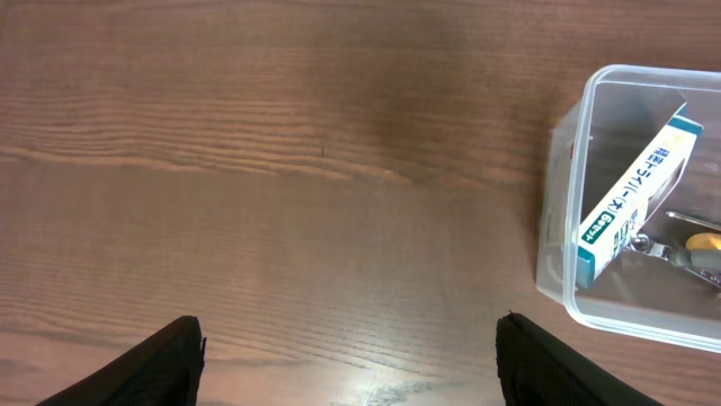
How far must the jaws travel forward to reach the level of the container at <647, 300>? (Unit: m)
Answer:
Around 0.185 m.
Give the lateral move that would center the gripper on the container at <647, 300>. (Unit: m)
Answer:
0.256 m right.
